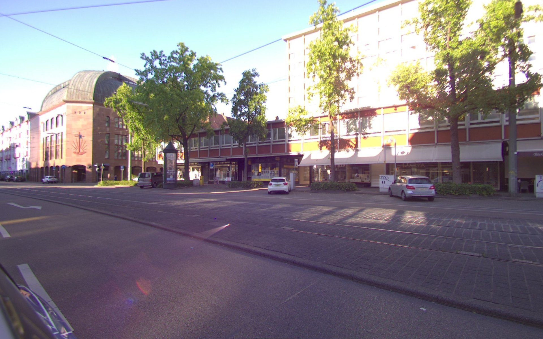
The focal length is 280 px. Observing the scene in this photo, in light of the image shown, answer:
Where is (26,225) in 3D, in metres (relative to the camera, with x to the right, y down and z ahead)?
(-7.03, 1.62, 8.22)

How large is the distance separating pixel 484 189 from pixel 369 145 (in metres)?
11.0

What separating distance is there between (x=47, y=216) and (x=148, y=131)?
35.0m

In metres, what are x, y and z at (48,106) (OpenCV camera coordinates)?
(-50.90, -14.06, 65.63)

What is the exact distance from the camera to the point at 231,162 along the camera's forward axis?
42663 mm

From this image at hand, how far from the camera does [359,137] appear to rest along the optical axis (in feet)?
93.7

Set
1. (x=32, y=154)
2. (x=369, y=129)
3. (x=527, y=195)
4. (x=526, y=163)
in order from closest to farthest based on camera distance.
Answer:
1. (x=527, y=195)
2. (x=526, y=163)
3. (x=369, y=129)
4. (x=32, y=154)

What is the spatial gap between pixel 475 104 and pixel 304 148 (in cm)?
1679

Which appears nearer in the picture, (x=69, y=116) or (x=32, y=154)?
(x=69, y=116)

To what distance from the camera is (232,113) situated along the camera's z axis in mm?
32838

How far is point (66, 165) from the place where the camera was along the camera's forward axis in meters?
56.5

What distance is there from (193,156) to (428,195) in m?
34.5

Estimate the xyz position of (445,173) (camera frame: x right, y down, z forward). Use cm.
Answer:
(1916, 47, 3041)

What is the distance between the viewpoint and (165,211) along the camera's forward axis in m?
10.9

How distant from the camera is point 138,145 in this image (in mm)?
42366

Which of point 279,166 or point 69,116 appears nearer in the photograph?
point 279,166

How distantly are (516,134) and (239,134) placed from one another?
2496cm

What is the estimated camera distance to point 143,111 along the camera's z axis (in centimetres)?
3617

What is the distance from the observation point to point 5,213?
1090 centimetres

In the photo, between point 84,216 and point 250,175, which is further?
point 250,175

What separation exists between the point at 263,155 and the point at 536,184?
1001 inches

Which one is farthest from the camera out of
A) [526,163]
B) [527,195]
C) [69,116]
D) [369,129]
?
[69,116]

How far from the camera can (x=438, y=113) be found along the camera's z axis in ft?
71.0
